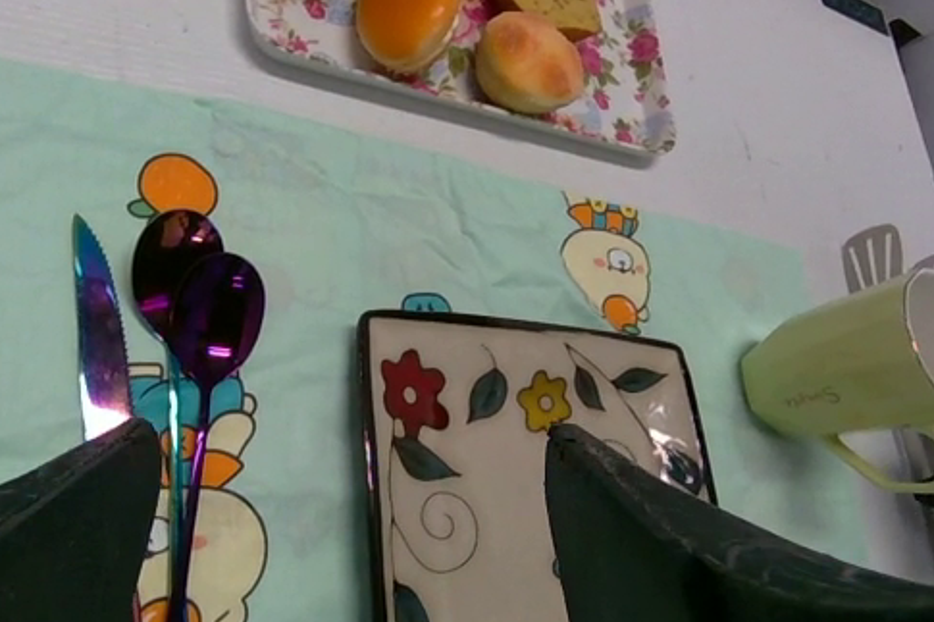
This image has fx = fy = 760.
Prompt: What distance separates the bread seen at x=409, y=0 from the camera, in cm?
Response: 37.9 centimeters.

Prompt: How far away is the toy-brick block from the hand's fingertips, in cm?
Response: No toy-brick block visible.

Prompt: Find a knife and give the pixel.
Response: x=97, y=337

